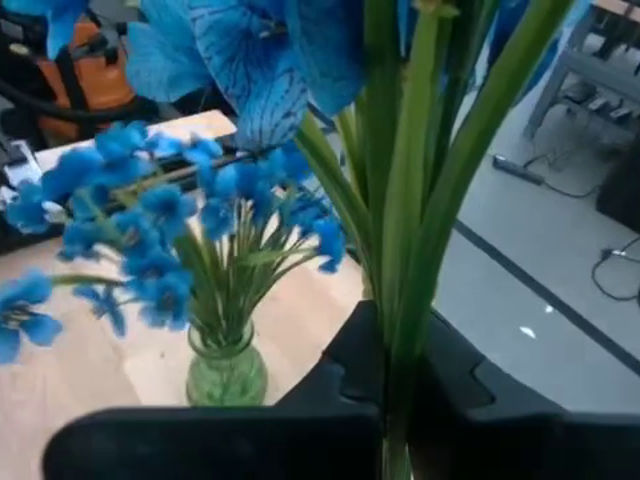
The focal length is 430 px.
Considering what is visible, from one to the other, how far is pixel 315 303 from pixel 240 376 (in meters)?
0.17

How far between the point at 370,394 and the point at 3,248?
593mm

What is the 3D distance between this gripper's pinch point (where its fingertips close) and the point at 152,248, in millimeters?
164

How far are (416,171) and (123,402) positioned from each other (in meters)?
0.44

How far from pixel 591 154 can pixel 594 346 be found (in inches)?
58.15

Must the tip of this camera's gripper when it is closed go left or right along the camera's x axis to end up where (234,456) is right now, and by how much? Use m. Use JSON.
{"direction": "left", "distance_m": 0.026}

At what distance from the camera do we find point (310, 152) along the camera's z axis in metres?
0.09

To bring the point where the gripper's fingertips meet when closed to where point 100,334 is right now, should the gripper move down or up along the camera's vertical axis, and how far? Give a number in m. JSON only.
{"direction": "down", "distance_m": 0.081}

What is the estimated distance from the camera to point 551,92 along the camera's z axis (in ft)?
7.99

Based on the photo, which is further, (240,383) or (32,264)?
(32,264)

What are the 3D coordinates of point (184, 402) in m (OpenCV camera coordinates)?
(-0.132, 0.159, 0.430)

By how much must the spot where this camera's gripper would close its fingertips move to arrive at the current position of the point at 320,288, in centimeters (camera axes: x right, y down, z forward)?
(-1.7, 4.2, 43.7)

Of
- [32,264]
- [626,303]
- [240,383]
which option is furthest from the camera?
[626,303]

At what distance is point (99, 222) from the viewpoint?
0.734 feet

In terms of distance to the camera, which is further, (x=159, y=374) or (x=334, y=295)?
(x=334, y=295)

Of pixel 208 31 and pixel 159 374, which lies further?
pixel 159 374

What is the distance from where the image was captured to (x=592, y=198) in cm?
226.0

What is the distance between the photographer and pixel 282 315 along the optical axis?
20.13 inches

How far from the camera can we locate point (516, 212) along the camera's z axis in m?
2.09

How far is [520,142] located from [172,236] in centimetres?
272.2

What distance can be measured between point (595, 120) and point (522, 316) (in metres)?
1.53

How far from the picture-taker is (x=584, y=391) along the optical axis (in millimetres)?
1466

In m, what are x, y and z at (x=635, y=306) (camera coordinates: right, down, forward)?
(1.375, 0.288, 1.762)

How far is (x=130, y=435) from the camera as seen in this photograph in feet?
0.12

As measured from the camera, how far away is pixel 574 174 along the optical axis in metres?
2.38

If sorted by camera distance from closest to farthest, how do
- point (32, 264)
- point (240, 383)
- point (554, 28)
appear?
1. point (554, 28)
2. point (240, 383)
3. point (32, 264)

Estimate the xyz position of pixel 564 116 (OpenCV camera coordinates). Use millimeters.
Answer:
(1669, -842, 2810)
